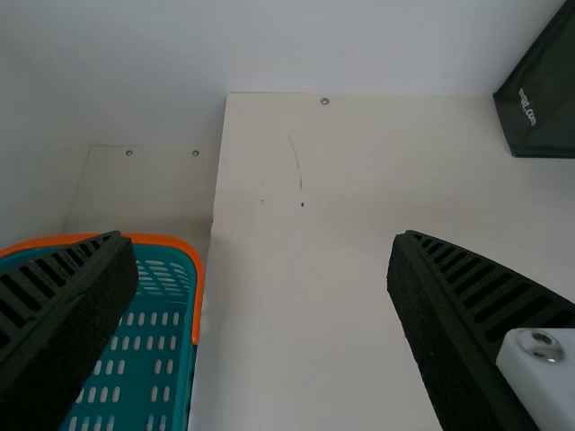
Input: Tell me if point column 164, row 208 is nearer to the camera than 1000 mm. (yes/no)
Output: Yes.
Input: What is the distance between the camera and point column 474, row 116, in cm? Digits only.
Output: 59.2
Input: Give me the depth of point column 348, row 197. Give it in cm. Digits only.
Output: 51.5
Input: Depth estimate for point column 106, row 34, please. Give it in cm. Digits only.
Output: 51.4
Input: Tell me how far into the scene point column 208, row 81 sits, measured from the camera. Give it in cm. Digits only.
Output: 59.2
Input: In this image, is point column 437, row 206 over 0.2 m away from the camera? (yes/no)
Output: Yes.
